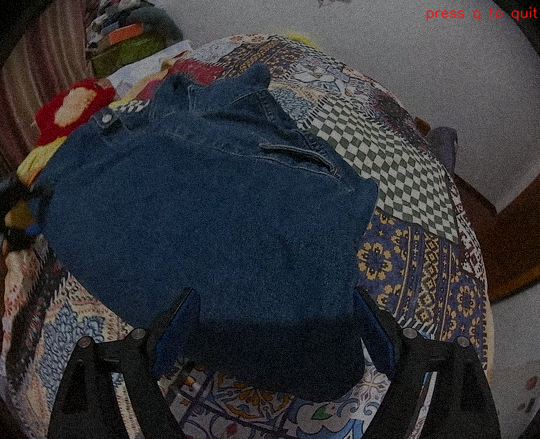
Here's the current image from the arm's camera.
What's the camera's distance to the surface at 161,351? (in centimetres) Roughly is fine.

6 centimeters

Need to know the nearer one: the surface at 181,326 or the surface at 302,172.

the surface at 181,326

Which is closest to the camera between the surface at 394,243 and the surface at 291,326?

the surface at 291,326

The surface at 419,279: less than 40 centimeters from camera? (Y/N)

Y

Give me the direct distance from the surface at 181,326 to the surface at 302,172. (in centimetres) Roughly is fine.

15 centimeters

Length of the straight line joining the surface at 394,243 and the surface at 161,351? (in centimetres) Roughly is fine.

24 centimeters

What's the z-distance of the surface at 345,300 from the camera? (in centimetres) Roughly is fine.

12 centimeters

